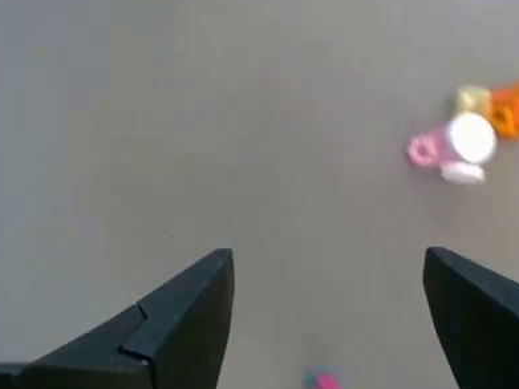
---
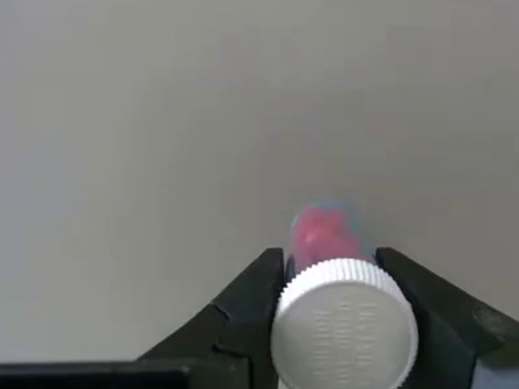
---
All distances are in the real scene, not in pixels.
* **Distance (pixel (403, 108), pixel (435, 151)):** 1.7 cm
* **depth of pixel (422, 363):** 7.6 cm
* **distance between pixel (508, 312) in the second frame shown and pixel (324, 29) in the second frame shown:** 11.0 cm
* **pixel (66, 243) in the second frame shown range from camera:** 20.3 cm
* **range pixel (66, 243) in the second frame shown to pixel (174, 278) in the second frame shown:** 5.6 cm
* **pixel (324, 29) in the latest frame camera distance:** 13.7 cm
